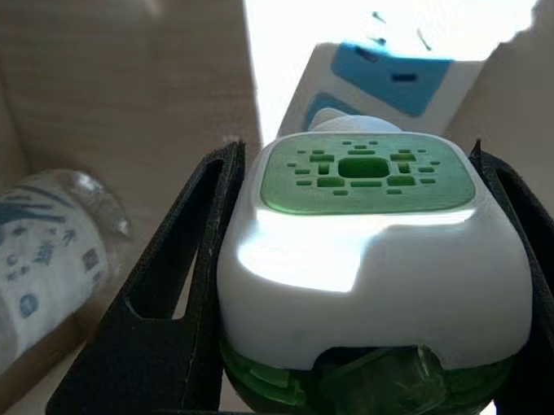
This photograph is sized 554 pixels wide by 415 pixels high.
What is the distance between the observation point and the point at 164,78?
0.238 metres

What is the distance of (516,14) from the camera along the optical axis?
166 millimetres

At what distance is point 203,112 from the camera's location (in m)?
0.237

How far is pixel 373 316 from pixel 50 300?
0.204 m

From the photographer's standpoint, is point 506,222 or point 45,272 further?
point 45,272

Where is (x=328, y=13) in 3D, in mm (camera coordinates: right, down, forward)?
(19, -71, 194)

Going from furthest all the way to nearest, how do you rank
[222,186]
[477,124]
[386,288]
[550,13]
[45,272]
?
[45,272] → [477,124] → [550,13] → [222,186] → [386,288]

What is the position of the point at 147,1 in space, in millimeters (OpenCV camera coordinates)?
(-54, -86, 224)

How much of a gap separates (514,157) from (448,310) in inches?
5.33

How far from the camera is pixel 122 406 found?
0.216 ft

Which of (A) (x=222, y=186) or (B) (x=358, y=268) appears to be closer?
(B) (x=358, y=268)

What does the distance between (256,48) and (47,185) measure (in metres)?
0.128

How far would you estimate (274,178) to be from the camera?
8.6cm

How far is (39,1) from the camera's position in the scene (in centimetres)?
24.7

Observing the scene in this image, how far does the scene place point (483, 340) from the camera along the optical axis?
7.2 cm

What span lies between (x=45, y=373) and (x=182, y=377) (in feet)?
0.902

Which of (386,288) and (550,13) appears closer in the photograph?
(386,288)

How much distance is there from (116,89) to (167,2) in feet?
0.171

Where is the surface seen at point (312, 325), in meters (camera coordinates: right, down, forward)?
(0.005, 0.016, 0.072)

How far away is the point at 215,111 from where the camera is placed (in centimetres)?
23.4

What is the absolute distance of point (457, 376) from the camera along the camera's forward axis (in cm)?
7.5

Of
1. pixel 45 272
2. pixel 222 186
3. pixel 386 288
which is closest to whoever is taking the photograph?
pixel 386 288
